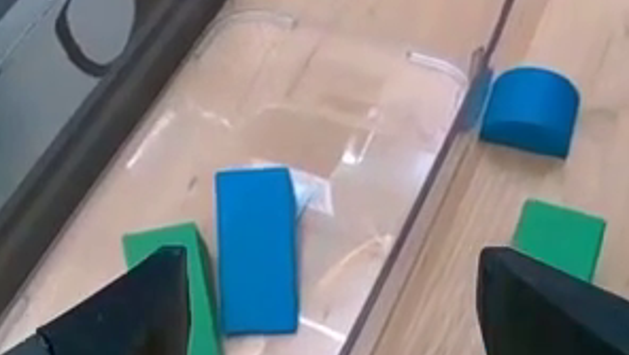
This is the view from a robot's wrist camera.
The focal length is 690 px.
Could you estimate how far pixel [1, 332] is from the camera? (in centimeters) about 28.3cm
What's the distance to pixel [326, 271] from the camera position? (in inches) about 11.2in
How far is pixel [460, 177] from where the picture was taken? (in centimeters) about 30.0cm
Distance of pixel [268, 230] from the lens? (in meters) about 0.273m
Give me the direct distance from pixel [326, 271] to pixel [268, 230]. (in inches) about 1.2in
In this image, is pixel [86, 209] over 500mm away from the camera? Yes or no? no
